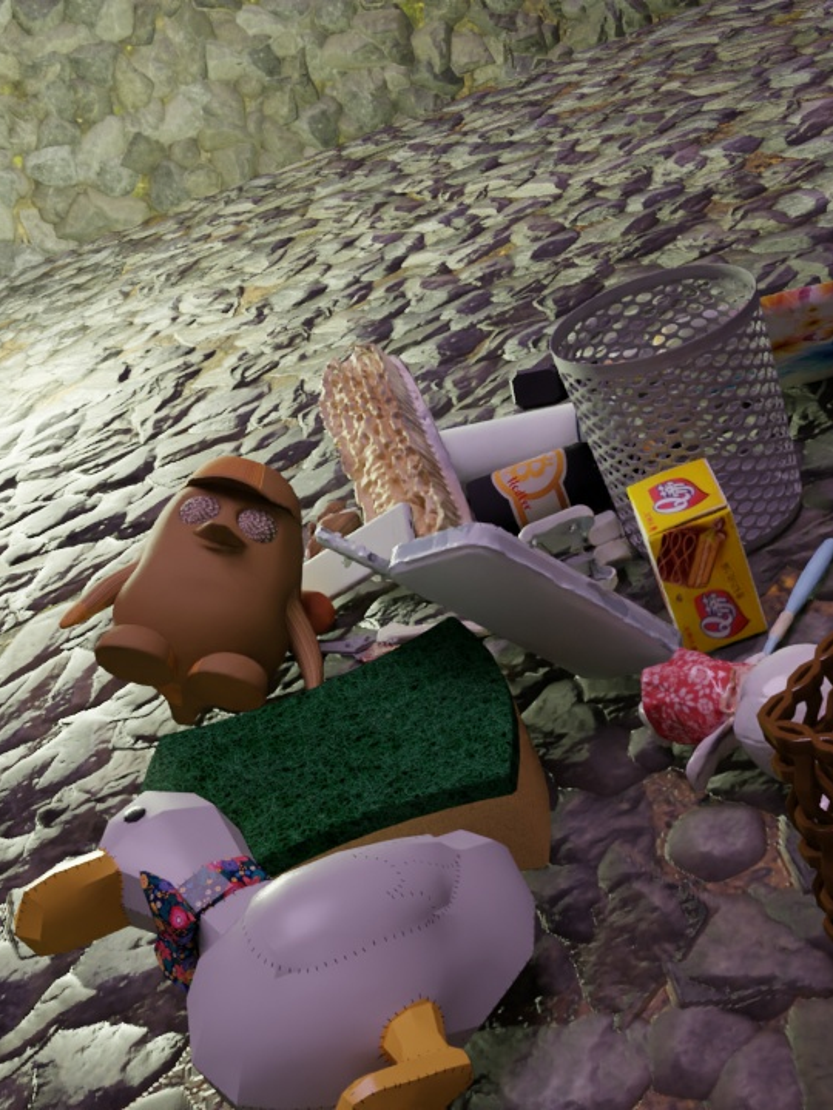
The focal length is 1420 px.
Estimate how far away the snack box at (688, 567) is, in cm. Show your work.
Opposite edges: (666, 469), (728, 644)
Physical size across the view ~ 12.9 cm
Apparent size = sqrt((728 - 666)**2 + (644 - 469)**2) = 186 px
Depth = focal length * physical size / apparent size = 1420 * 12.9 / 186 = 98.5 cm
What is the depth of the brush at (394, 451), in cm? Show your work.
Opposite edges: (351, 350), (427, 536)
Physical size across the view ~ 17.3 cm
Apparent size = sqrt((427 - 351)**2 + (536 - 350)**2) = 201 px
Depth = focal length * physical size / apparent size = 1420 * 17.3 / 201 = 122.2 cm
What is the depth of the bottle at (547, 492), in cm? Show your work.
Opposite edges: (472, 515), (601, 473)
Physical size across the view ~ 11.5 cm
Apparent size = sqrt((601 - 472)**2 + (515 - 473)**2) = 136 px
Depth = focal length * physical size / apparent size = 1420 * 11.5 / 136 = 120.1 cm
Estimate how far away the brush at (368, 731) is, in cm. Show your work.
Opposite edges: (143, 785), (547, 785)
Physical size across the view ~ 25.8 cm
Apparent size = 547 - 143 = 404 px
Depth = focal length * physical size / apparent size = 1420 * 25.8 / 404 = 90.7 cm
